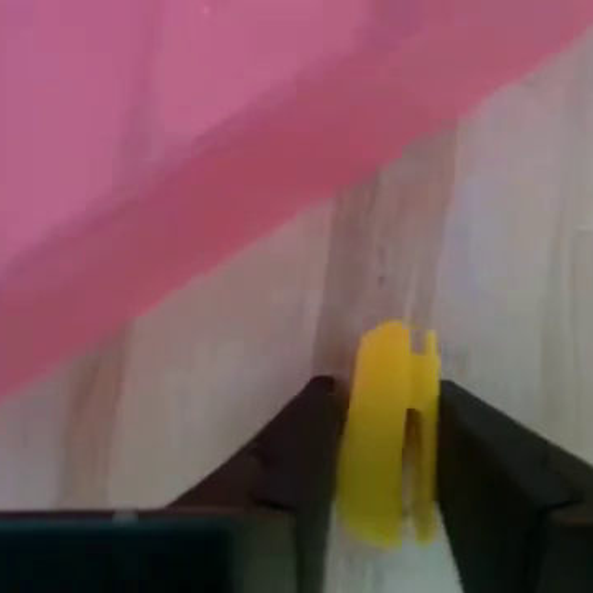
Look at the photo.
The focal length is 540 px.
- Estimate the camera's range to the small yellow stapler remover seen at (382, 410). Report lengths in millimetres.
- 85 mm.
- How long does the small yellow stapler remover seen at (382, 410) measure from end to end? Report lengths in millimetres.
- 37 mm.
